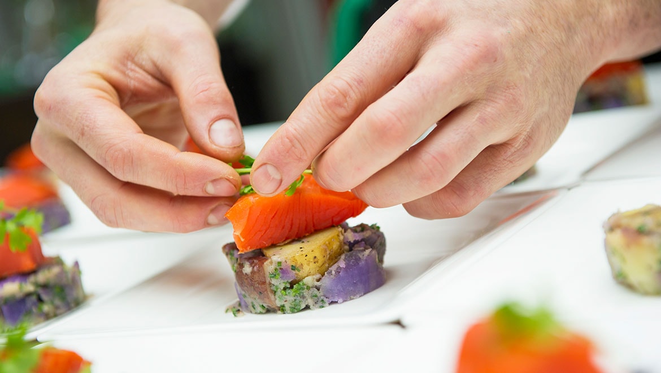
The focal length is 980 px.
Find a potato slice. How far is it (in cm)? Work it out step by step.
Position in the image: (309, 252)
Endpoints: (273, 261), (342, 244)
Size in pixels = √((342 − 273)² + (261 − 244)²) = 71 px
Actual size ≈ 2.9 cm
Distance = focal length × actual size / size in pixels = 980 × 2.9 / 71 = 40.0 cm
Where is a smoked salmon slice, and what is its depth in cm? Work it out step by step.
Position in the image: (290, 214)
Endpoints: (233, 226), (362, 201)
Size in pixels = √((362 − 233)² + (226 − 201)²) = 131 px
Actual size ≈ 5.6 cm
Distance = focal length × actual size / size in pixels = 980 × 5.6 / 131 = 41.9 cm
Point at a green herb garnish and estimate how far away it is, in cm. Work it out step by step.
Position in the image: (249, 168)
Endpoints: (230, 164), (302, 183)
Size in pixels = √((302 − 230)² + (183 − 164)²) = 74 px
Actual size ≈ 3.3 cm
Distance = focal length × actual size / size in pixels = 980 × 3.3 / 74 = 43.7 cm
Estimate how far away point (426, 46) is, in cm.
38.8
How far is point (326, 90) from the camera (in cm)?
37.8
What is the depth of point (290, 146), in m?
0.380
